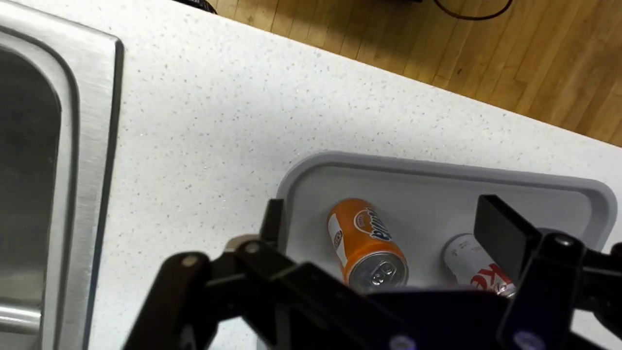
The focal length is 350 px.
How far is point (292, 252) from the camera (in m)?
0.404
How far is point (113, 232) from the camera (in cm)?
36.8
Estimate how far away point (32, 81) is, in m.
0.414
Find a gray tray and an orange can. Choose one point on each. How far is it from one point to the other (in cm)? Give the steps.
Gray tray: pixel (422, 193), depth ≈ 40.1 cm
Orange can: pixel (374, 268), depth ≈ 29.8 cm
Offset across the image ≈ 9.0 cm
Depth offset = 40.1 − 29.8 = 10.3 cm
Total distance = √(offset across the image² + depth offset²) = √(9.0² + 10.3²) = 13.7 cm
